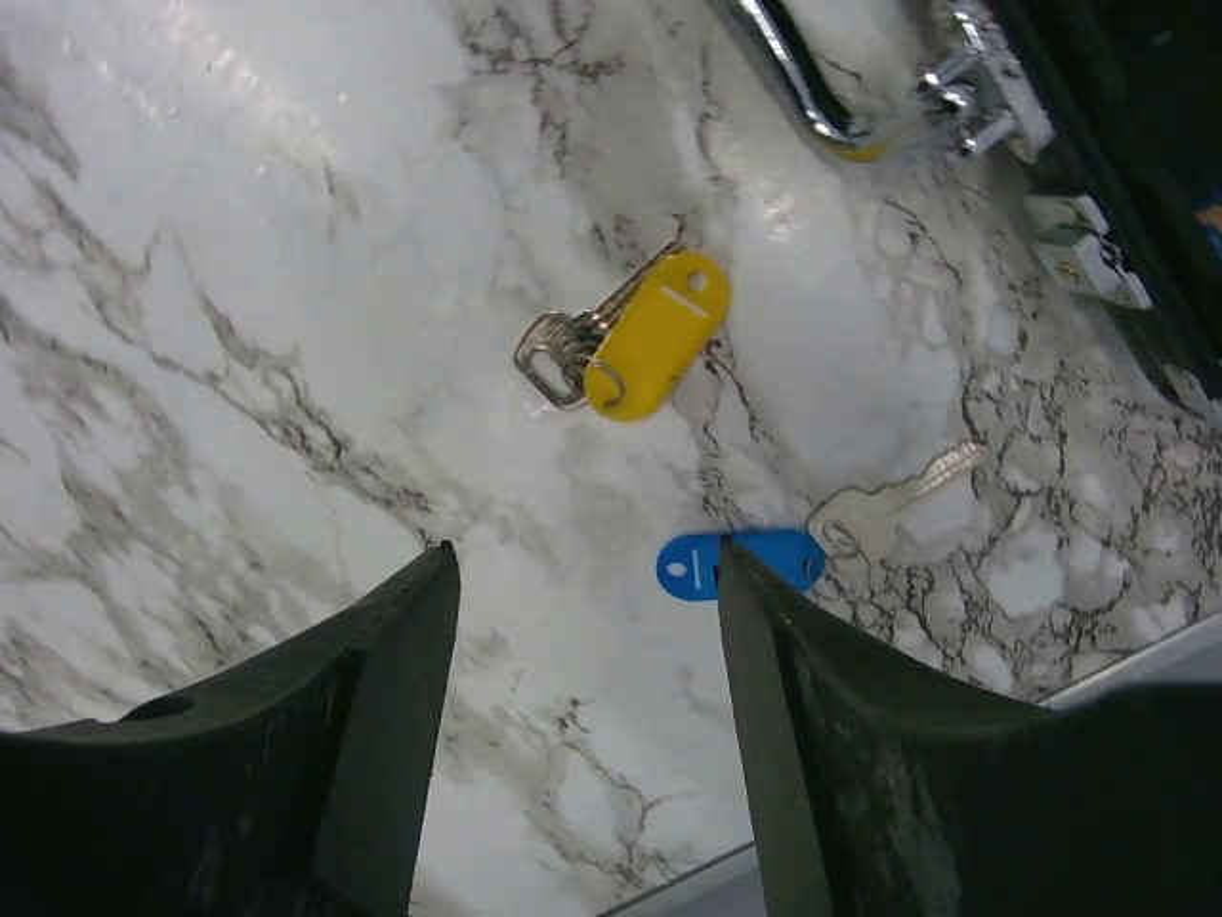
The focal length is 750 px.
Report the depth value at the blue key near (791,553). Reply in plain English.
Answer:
Roughly 21.9 cm.
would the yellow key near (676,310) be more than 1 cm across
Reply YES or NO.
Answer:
YES.
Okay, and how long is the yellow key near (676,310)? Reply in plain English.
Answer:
It comes to about 4.9 cm.
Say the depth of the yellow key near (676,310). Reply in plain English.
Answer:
Roughly 19.2 cm.
